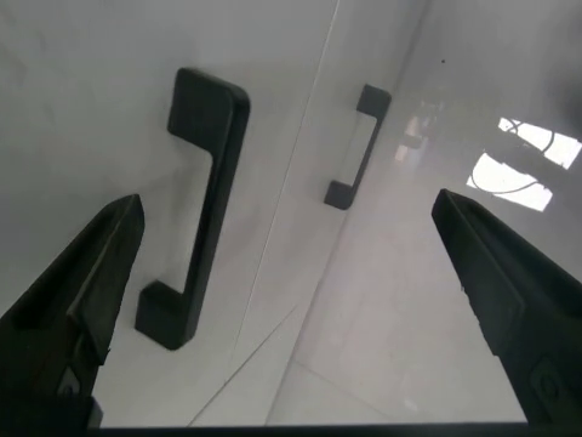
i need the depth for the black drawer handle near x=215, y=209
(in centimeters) approx. 14.3 cm
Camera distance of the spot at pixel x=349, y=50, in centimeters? approx. 27.5 cm
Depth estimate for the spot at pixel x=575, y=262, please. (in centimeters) approx. 41.2 cm
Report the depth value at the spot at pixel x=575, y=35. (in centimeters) approx. 37.8 cm
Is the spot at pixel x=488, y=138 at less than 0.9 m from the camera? yes
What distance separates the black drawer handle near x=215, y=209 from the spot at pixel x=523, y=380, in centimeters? approx. 10.2 cm
